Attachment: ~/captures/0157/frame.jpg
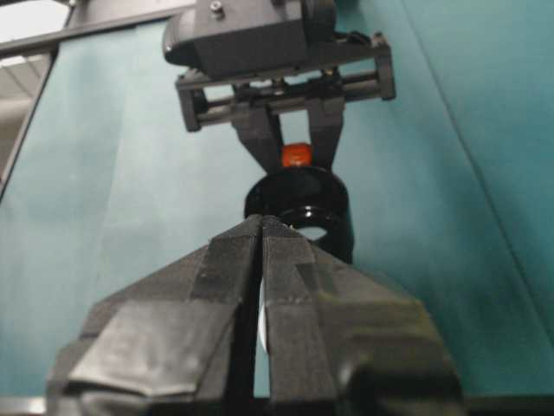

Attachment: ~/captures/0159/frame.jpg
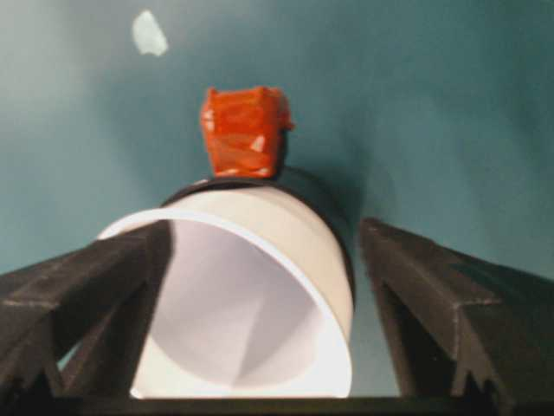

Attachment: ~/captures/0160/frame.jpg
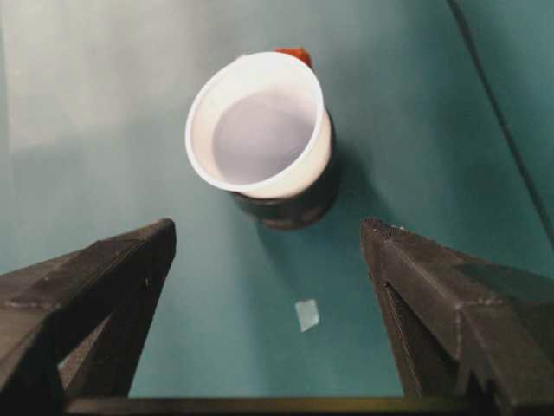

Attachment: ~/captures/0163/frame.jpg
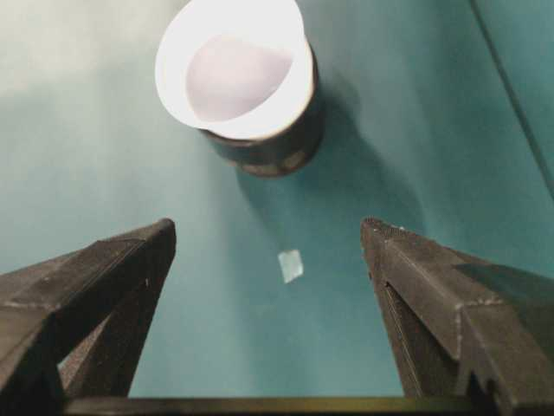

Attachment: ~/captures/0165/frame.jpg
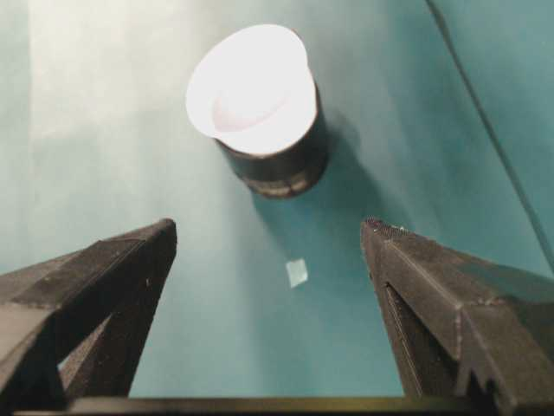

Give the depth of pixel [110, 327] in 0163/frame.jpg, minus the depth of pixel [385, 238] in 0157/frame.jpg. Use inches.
-13.5
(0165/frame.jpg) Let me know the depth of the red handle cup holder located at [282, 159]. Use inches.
13.1
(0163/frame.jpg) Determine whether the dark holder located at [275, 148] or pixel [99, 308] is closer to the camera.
pixel [99, 308]
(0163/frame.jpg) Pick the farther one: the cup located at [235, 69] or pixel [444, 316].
cup located at [235, 69]
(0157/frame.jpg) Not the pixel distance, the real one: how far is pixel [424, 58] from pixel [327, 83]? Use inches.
12.0
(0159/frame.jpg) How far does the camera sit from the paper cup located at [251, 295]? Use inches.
7.7
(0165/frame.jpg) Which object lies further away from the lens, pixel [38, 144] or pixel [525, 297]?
pixel [38, 144]
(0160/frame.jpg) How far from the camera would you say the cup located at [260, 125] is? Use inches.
12.6
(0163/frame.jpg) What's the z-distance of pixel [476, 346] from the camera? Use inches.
2.5
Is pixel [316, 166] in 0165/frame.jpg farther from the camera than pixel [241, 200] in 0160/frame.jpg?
Yes.
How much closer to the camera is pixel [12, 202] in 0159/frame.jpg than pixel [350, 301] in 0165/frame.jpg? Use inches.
3.9
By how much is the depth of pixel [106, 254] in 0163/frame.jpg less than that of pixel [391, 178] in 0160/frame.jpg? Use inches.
10.2
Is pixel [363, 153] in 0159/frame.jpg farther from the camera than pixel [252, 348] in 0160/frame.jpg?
No.
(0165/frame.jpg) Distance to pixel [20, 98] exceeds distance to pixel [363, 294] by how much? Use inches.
4.9
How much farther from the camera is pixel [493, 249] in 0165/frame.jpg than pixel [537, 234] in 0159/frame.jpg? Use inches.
4.6
